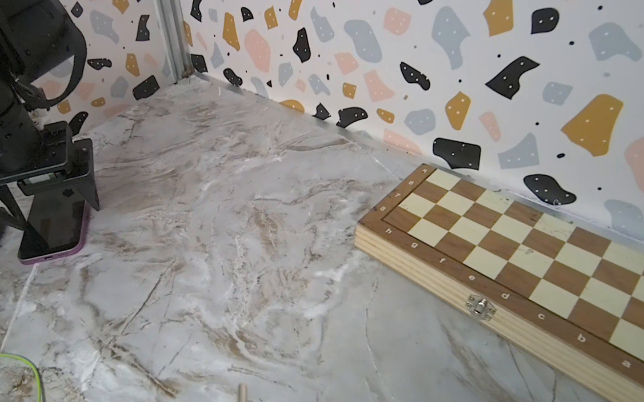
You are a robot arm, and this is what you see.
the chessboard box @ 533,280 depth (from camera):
0.34 metres.
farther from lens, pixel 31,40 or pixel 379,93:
Pixel 379,93.
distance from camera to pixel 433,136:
0.53 metres.
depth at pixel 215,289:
0.35 metres.
